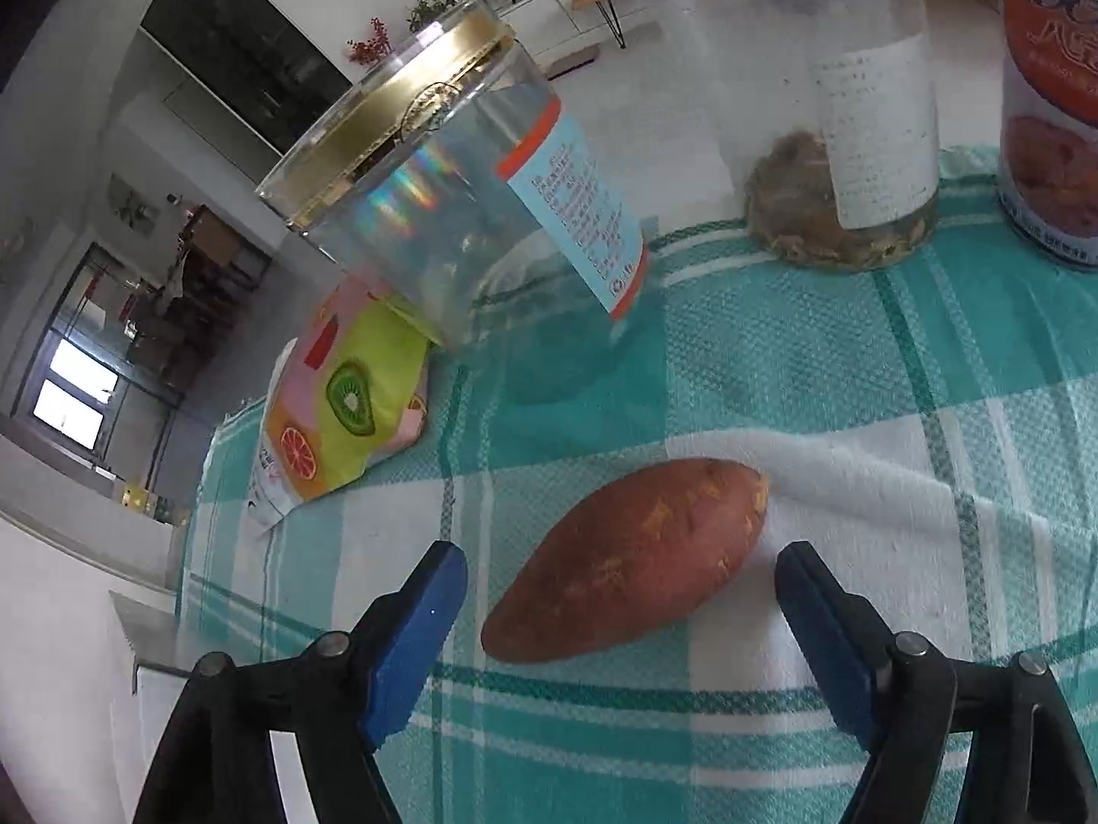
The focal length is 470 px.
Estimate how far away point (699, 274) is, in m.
0.169
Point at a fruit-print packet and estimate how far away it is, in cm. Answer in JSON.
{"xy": [344, 394], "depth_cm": 17.9}
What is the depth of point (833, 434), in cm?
12.4
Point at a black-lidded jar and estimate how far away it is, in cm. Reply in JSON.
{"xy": [824, 89], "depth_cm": 8.8}
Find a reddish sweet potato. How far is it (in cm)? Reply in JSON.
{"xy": [633, 559], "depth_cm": 10.2}
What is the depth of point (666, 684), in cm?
11.7
